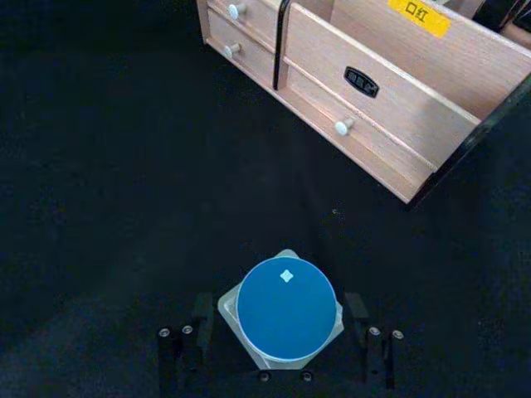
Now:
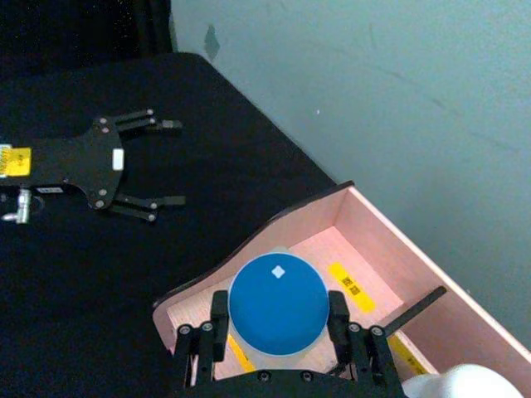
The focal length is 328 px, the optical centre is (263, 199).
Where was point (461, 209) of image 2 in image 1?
out of view
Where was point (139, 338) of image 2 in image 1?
[177, 40]
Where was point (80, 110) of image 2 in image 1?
out of view
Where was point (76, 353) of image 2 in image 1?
[127, 54]
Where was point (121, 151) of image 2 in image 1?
out of view
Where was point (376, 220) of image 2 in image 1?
out of view
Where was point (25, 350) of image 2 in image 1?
[82, 58]
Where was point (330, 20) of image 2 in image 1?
out of view
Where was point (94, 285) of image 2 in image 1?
[122, 17]
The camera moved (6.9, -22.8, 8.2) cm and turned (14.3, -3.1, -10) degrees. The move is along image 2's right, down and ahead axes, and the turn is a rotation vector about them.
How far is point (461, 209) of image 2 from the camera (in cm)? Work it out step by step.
Match in image 1: out of view, so can't triangulate
Estimated depth ≈ 33.4 cm
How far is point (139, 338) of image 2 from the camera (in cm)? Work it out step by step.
Match in image 1: (177, 40)
Lens distortion: small
Corrected for the turn = (177, 40) rotated by (-14.3, 3.1, 10) degrees = (221, 123)
Disparity in y = 123 − 338 = -215 px
Pixels from centre = 123 − 199 = -76 px
Depth = (focal length × move down − pixels from centre × move ahead) / disparity = (328 × (-22.8) − (-76) × 8.2) / (-215) = (-7478.4 − (-623.2)) / (-215) = -6855.2 / (-215) = 31.9 cm
